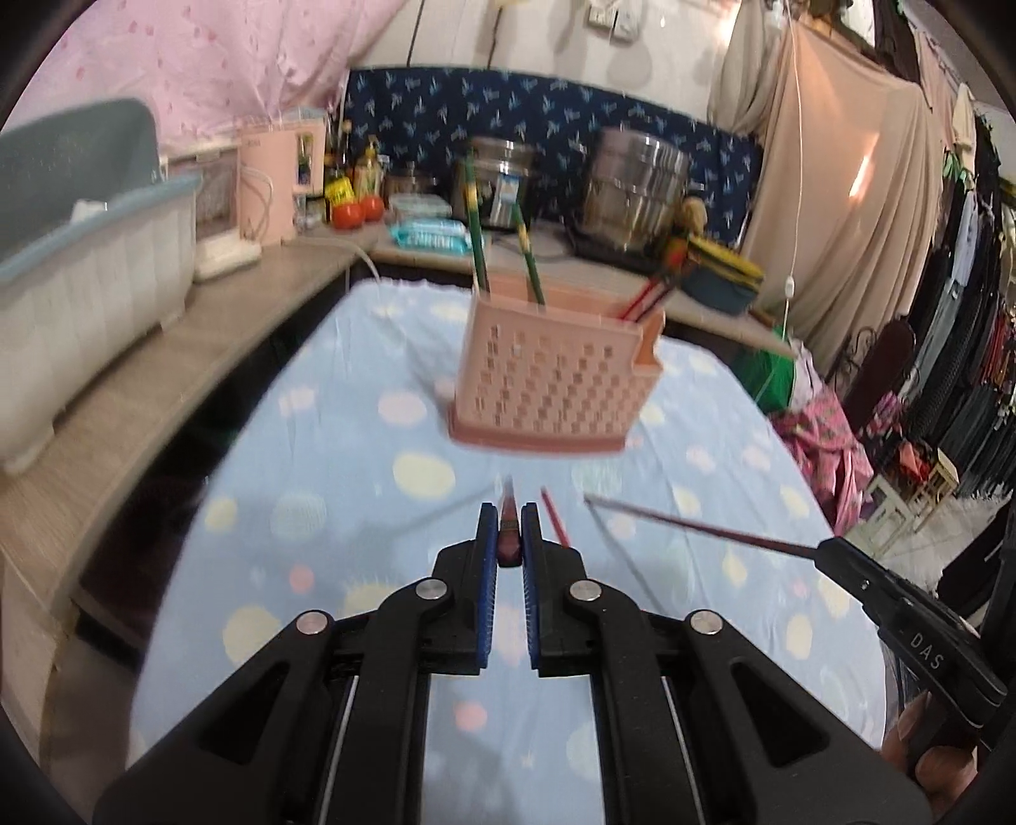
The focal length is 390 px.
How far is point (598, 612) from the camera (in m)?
0.066
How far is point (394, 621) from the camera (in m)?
0.062
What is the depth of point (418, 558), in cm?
26.2
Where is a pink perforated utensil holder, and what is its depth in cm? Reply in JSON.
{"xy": [562, 376], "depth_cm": 32.5}
